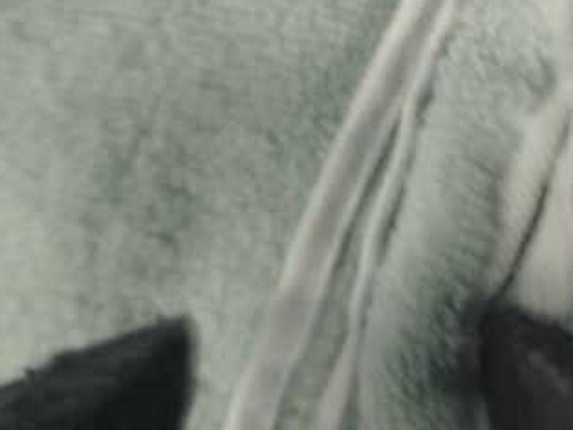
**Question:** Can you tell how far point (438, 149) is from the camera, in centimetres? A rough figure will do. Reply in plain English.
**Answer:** The range from the camera to point (438, 149) is 16 centimetres.

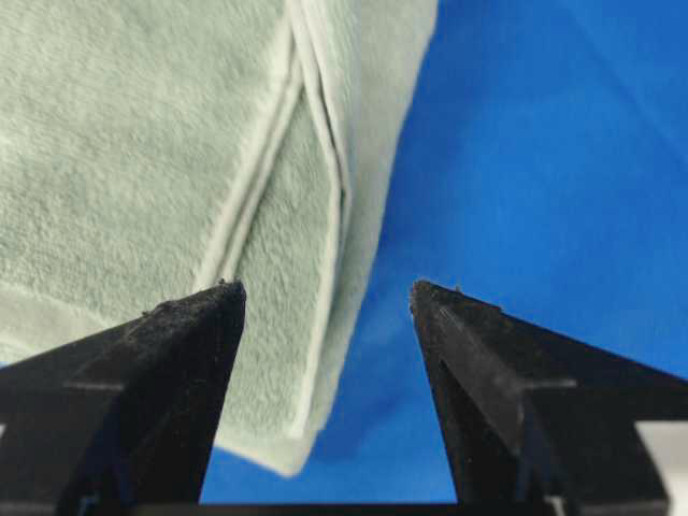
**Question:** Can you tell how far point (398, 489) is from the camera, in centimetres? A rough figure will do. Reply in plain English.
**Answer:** The range from the camera to point (398, 489) is 29 centimetres.

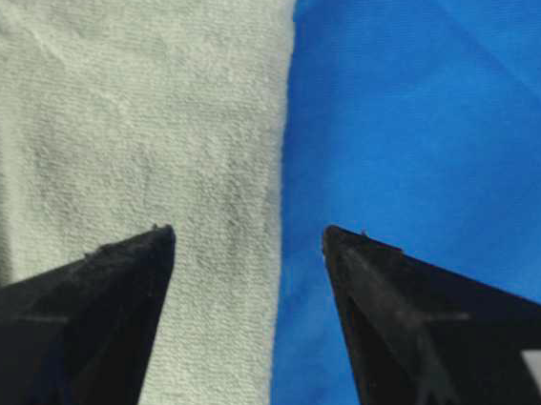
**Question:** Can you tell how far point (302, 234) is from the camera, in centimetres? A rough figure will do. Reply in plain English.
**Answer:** The range from the camera to point (302, 234) is 29 centimetres.

